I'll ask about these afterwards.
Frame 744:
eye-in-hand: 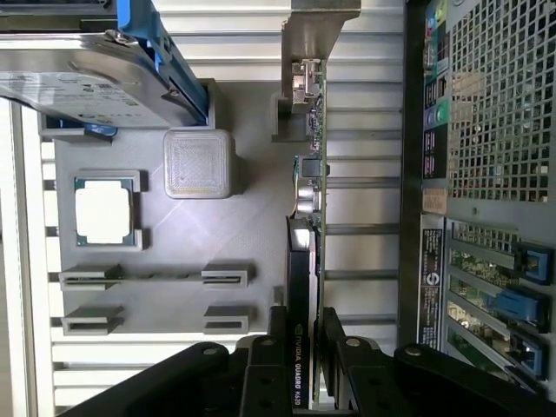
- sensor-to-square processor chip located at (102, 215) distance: 266 millimeters.
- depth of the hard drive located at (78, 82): 168 millimeters.
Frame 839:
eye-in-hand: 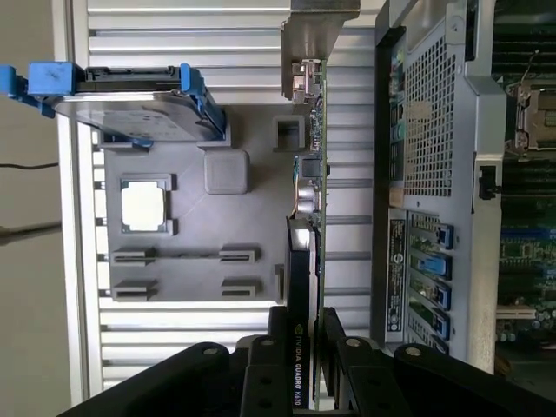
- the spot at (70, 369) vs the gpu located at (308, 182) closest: The gpu located at (308, 182).
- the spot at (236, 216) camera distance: 363 millimeters.
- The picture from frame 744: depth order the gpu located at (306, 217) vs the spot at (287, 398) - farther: The gpu located at (306, 217).
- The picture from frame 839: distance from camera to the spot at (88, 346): 379 millimeters.
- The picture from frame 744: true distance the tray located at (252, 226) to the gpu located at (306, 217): 129 millimeters.
